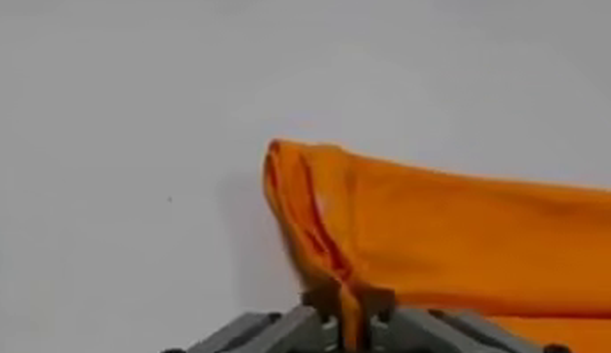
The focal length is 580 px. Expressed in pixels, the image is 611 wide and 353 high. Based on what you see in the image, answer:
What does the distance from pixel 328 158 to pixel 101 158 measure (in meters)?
0.107

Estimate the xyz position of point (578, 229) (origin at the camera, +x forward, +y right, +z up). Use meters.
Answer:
(0.276, 0.131, -0.025)

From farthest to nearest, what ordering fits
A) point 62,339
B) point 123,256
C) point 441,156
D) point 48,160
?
point 441,156 → point 48,160 → point 123,256 → point 62,339

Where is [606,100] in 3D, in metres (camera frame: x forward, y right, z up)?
(0.408, 0.216, 0.054)

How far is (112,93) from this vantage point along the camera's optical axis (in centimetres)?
32.2

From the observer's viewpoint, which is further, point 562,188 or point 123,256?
point 562,188

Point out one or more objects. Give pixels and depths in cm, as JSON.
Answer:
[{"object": "orange T-shirt", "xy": [578, 252], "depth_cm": 26.6}]

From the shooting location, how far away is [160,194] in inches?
10.43

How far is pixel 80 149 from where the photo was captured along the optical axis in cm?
28.0

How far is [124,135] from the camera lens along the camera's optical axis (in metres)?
0.294

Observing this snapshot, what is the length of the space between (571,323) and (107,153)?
0.228m

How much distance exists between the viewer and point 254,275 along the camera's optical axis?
0.775 ft

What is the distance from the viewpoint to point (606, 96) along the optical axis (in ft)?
1.347

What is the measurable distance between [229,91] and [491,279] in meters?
0.179

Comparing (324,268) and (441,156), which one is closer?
(324,268)

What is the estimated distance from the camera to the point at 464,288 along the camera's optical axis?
25.5cm

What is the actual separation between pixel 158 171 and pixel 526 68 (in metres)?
0.290

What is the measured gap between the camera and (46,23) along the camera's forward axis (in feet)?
1.220
